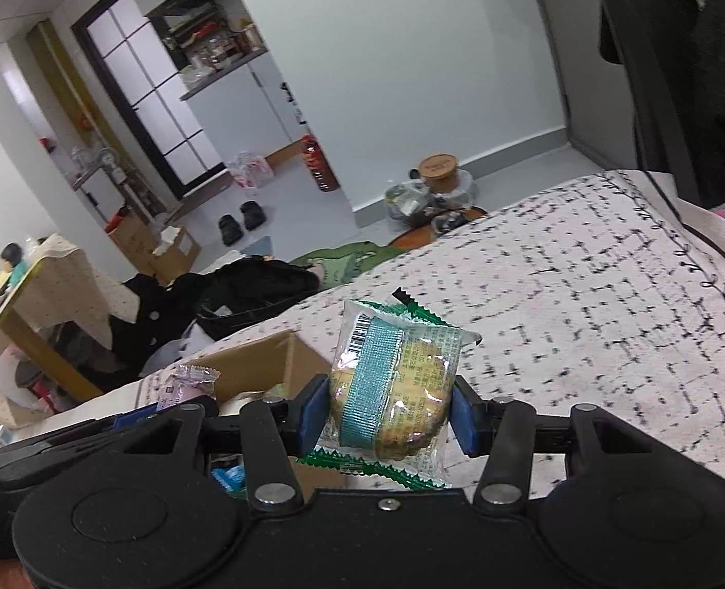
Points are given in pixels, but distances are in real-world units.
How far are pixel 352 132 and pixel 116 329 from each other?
1.090 m

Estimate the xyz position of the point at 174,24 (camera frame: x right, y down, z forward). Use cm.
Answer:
(-141.9, -195.0, 205.6)

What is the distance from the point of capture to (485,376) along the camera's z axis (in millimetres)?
319

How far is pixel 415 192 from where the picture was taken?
1.241 metres

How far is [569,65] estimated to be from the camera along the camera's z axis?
1.015 meters

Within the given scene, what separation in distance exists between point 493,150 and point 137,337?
1521mm

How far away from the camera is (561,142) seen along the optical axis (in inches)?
50.82

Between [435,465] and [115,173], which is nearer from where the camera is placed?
[435,465]

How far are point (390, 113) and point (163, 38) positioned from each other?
2220 millimetres

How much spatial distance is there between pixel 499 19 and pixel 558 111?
43.0 cm

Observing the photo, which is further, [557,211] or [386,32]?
[386,32]

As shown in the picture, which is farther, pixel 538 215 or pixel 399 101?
pixel 399 101

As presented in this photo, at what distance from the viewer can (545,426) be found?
0.275ft

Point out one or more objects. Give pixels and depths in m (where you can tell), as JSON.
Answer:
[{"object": "green-wrapped cake packet", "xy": [394, 389], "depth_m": 0.125}, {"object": "pink packet", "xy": [188, 381]}]

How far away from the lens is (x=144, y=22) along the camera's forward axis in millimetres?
2021

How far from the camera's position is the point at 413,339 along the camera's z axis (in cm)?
13.3

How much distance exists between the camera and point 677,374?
0.714ft

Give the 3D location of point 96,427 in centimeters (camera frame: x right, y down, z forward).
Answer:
(-16.5, 8.1, 18.6)
